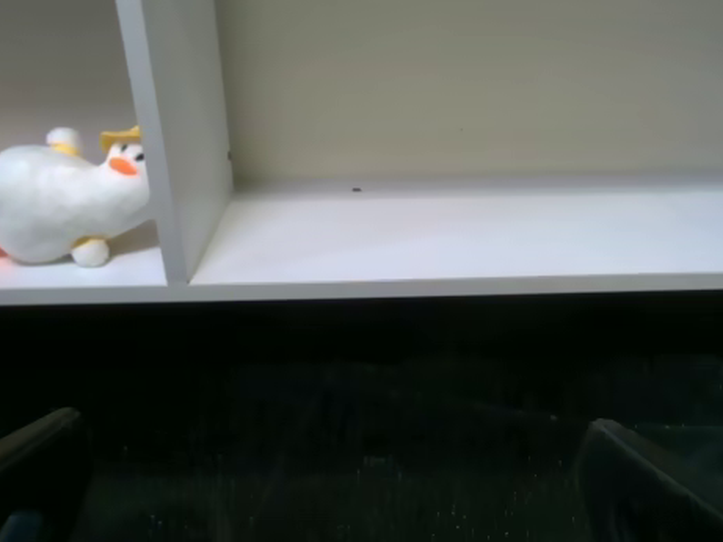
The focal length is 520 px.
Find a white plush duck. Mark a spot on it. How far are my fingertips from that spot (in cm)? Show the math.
Where the fingertips would meet: at (336, 422), depth ≈ 9.9 cm
White plush duck: at (60, 202), depth ≈ 31.8 cm
Forward = object depth - fingertip depth = 31.8 - 9.9 = 21.9 cm
Right of the fingertips ≈ -17.1 cm
Down from the fingertips ≈ -6.9 cm
Total distance = sqrt(forward^2 + right^2 + down^2) = sqrt(21.9^2 + (-17.1)^2 + (-6.9)^2) = 28.6 cm
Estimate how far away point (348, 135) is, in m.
0.46
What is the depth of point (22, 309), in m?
0.45
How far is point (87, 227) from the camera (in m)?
0.33
